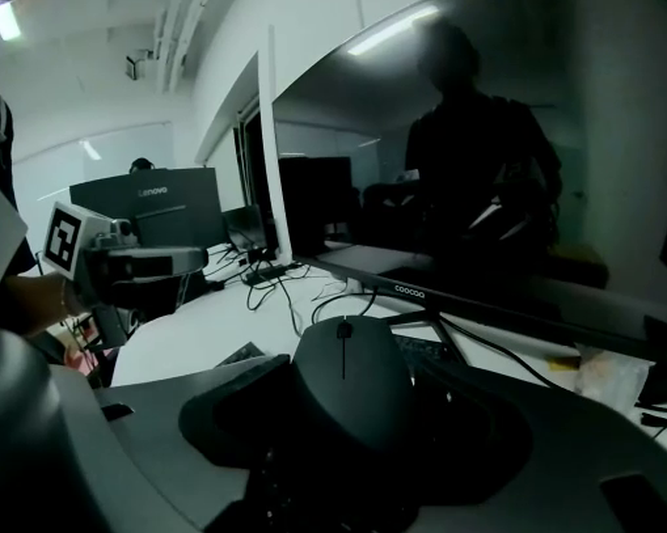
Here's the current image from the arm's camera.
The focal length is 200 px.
Query: the depth at the dark mouse @ (347, 368) (millimeters)?
Result: I'd estimate 82 mm.
Query: distance from camera to the point at (355, 362) (millimeters)?
Result: 86 mm or so.
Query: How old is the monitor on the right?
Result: I can't tell the monitor's age from this picture.
Query: How far is the point at (336, 295) to the dark mouse @ (347, 368) (millimeters)?
Result: About 419 mm.
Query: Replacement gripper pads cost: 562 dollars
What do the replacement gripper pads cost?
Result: They cost 562 dollars.
Query: Estimate the distance from the camera to the point at (323, 92). Give it in millimeters.
Result: That's 247 mm.
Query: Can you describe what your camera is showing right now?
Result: I see a dark computer mouse held up close between my gripper's jaws, with a white desk, cables, a large switched-off monitor reflecting a person, and another screen marked Lenovo further back.
